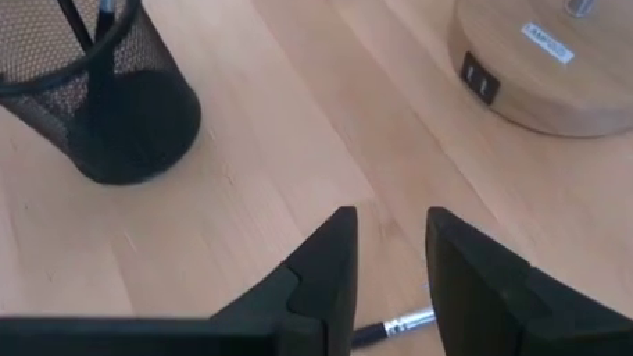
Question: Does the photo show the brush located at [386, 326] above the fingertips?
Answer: No.

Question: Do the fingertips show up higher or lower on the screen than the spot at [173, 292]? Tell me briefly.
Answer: In the picture, the fingertips appear higher than the spot at [173, 292].

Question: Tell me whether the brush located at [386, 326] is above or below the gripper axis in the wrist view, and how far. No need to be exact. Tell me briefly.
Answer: About 9cm down.

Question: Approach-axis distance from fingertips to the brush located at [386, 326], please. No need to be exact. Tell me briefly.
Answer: It's 8cm.

